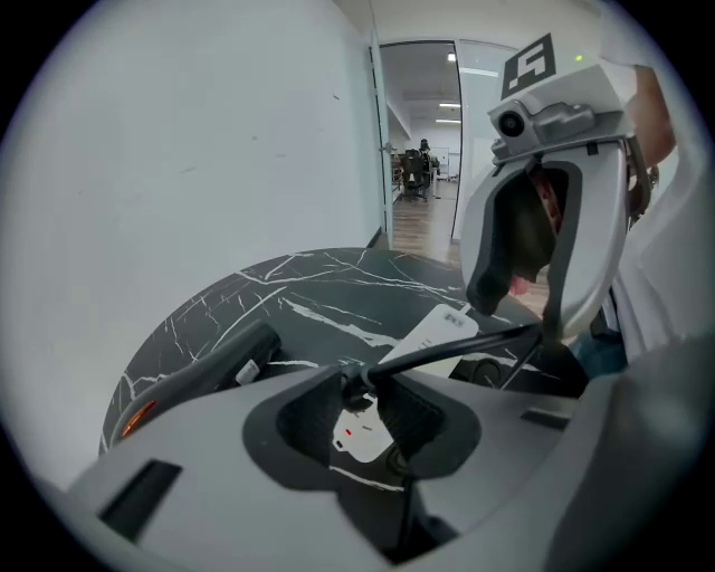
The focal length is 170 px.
Prompt: From this vantage point, how far off is the white power strip at (360, 434)? Answer in centimeters.
Response: 10.5 cm

Prompt: The point at (375, 226) or the point at (349, 244): which one is nearer the camera?
Response: The point at (349, 244)

Prompt: checking depth order, the point at (249, 315) or the point at (273, 145) nearer the camera?
Response: The point at (249, 315)

Prompt: In this picture, how far from the camera is the point at (401, 178)? Answer in centimeters.
Response: 294.0 cm

Prompt: Tell me how far it is between the point at (273, 145) and the white power strip at (360, 434). Answer in centimeters.
Response: 80.9 cm

Prompt: Tell me how far it is between the point at (249, 315) and the point at (363, 352). Answer in centimeters.
Response: 20.0 cm

